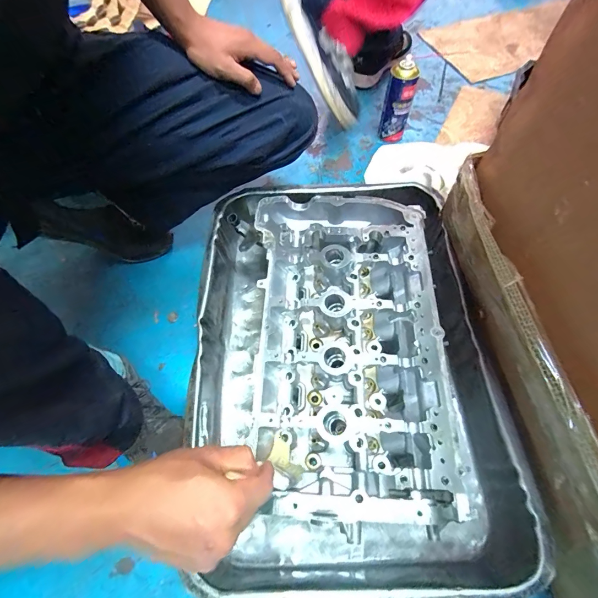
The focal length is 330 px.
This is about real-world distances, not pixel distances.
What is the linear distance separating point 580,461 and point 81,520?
0.426 m

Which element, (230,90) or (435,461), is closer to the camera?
(435,461)

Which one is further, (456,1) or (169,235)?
(456,1)

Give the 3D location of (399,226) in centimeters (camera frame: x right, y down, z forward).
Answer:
(16.8, -12.2, 54.9)

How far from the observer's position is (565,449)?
0.331 m

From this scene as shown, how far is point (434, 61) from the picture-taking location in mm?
1029

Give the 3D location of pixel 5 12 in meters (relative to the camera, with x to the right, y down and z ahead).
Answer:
(-0.338, -0.330, 0.378)

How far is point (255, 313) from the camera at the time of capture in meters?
0.630

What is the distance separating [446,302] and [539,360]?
239 millimetres

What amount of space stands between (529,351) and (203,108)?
0.541 m

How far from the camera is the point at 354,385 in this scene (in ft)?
1.517

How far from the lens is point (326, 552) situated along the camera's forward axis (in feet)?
1.474

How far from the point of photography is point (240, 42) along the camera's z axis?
46.2cm

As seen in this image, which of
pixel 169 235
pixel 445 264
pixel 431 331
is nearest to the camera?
pixel 431 331

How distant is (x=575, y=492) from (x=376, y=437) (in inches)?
8.46

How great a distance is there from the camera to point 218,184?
59.3 cm

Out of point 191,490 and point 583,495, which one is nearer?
point 191,490

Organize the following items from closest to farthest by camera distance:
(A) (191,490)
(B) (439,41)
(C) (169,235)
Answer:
1. (A) (191,490)
2. (C) (169,235)
3. (B) (439,41)

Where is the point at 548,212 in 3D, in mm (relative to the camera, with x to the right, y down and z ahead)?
(281, -98, 369)

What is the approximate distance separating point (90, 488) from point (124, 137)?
462 millimetres

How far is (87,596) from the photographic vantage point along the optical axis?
0.443 metres

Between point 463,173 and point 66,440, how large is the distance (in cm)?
56.8

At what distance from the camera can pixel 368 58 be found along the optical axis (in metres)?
0.910
